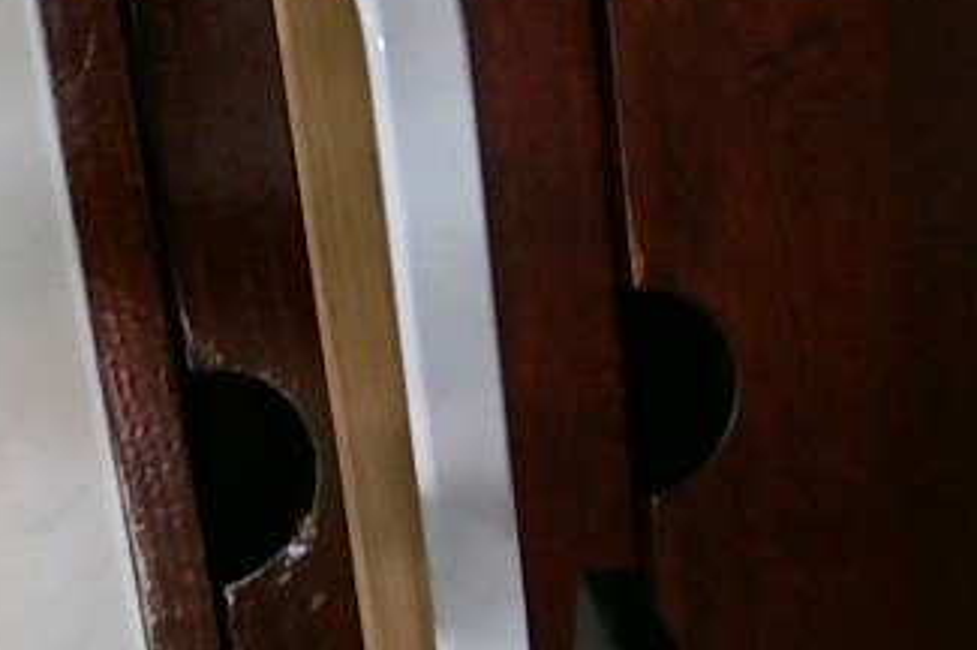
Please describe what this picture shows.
It shows a close-up of dark, glossy wooden furniture with two half-round cut-outs, with a light wood strip and a whitish strip running between them.

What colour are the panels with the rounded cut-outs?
They are dark reddish brown.

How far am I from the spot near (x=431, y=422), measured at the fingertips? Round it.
0.03 m.

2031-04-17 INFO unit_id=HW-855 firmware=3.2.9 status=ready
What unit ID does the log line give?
The unit ID is HW-855.

